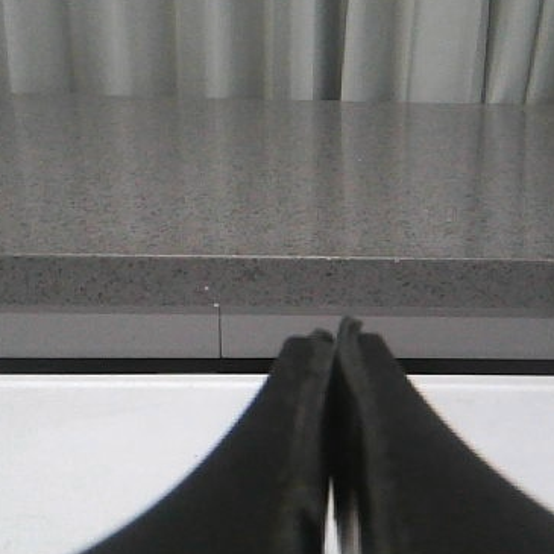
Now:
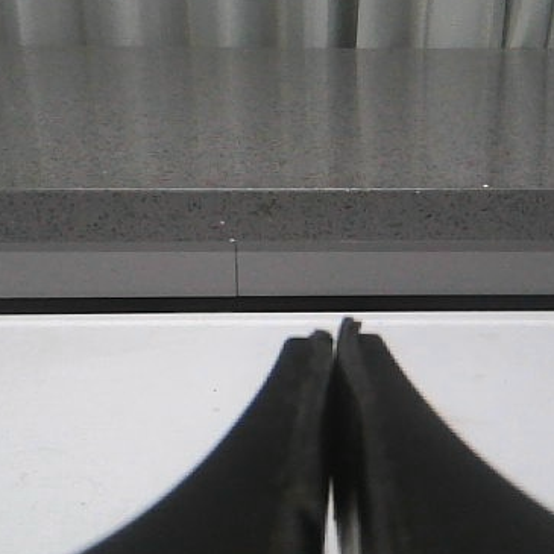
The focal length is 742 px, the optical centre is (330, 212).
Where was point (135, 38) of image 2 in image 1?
[125, 87]
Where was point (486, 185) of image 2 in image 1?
[462, 255]
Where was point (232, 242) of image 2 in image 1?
[216, 306]
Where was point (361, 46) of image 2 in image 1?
[346, 99]
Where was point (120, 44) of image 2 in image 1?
[110, 94]
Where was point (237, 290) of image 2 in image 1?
[220, 352]
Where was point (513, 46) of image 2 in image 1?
[493, 101]
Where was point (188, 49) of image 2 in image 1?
[177, 99]
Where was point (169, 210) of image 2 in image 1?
[155, 275]
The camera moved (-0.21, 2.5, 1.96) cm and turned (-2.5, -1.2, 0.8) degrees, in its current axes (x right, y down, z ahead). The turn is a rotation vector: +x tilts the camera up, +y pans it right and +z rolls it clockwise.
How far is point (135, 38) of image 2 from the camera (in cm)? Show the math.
In image 1: (125, 87)
Lens distortion: small
Without the rotation = (125, 87) rotated by (2.5, 1.2, -0.8) degrees = (138, 57)
Shift in y = 57 - 38 = 19 px
Pixels from centre = 57 - 212 = -155 px
Depth = (focal length * move down - pixels from centre * move ahead) / shift = (742 * 2.5 - (-155) * 1.96) / 19 = (1855 - (-303.8)) / 19 = 2158.8 / 19 = 113.6 cm
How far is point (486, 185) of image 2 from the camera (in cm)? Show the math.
In image 1: (462, 255)
Lens distortion: small
Without the rotation = (462, 255) rotated by (2.5, 1.2, -0.8) degrees = (478, 221)
Shift in y = 221 - 185 = 36 px
Pixels from centre = 221 - 212 = 9 px
Depth = (focal length * move down - pixels from centre * move ahead) / shift = (742 * 2.5 - 9 * 1.96) / 36 = (1855 - 17.64) / 36 = 1837.36 / 36 = 51.0 cm
